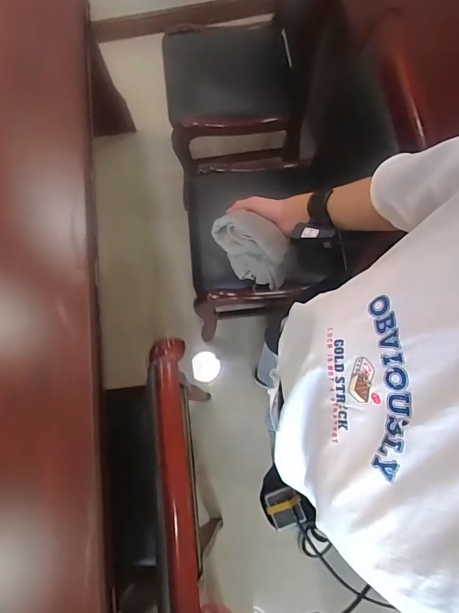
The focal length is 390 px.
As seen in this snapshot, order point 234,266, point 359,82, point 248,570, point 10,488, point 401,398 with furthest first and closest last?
point 10,488
point 359,82
point 248,570
point 234,266
point 401,398

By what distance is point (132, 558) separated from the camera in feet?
2.924

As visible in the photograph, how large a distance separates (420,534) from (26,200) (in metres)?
1.920

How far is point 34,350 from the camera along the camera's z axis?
2107mm

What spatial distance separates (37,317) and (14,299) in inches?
6.14

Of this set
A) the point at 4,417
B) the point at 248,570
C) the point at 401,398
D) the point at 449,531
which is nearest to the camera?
the point at 449,531

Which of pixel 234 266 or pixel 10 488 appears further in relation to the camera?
pixel 10 488

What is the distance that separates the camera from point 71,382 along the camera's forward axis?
2206 millimetres

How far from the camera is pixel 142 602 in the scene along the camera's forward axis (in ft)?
2.753

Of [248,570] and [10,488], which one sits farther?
[10,488]

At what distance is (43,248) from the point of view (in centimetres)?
192.2

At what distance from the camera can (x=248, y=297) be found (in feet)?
3.554

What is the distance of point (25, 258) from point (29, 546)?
1283mm

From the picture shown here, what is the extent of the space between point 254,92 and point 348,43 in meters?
0.311

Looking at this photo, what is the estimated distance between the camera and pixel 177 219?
5.524 feet

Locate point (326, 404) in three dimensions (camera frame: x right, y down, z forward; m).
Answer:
(0.075, 0.076, 0.300)

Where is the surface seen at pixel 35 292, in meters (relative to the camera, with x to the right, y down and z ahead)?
(-1.004, -0.071, 2.011)

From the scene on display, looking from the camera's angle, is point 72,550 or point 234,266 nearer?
point 234,266

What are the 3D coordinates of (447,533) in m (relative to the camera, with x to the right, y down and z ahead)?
(0.122, 0.127, 0.218)

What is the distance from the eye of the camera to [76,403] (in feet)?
7.158

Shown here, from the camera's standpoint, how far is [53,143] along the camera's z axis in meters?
1.614

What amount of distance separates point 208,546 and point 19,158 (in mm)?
1614

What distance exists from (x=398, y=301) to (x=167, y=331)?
1388 millimetres
